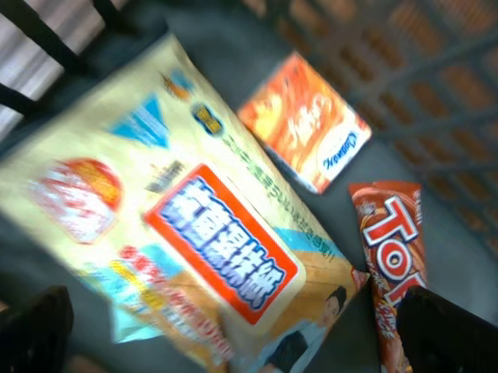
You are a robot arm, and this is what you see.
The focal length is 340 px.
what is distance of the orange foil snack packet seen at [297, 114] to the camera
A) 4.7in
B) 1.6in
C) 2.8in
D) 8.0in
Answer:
D
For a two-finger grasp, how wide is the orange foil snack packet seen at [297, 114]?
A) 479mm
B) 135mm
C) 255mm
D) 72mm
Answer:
D
